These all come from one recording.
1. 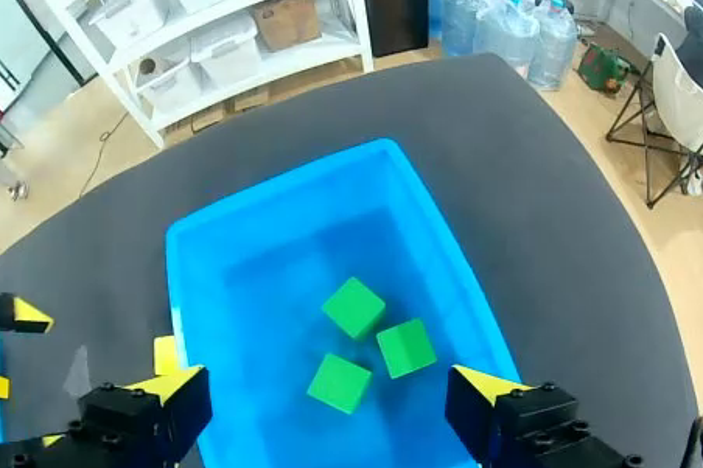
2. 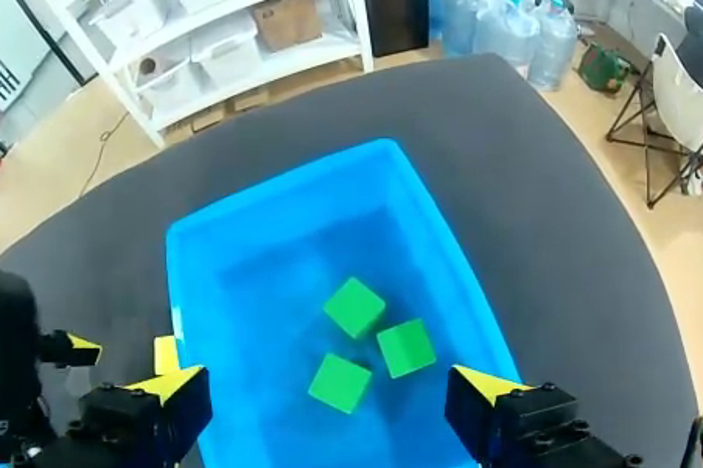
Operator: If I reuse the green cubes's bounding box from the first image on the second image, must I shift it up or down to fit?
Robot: down
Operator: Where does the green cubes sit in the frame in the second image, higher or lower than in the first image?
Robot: lower
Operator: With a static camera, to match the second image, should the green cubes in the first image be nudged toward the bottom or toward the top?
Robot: toward the bottom
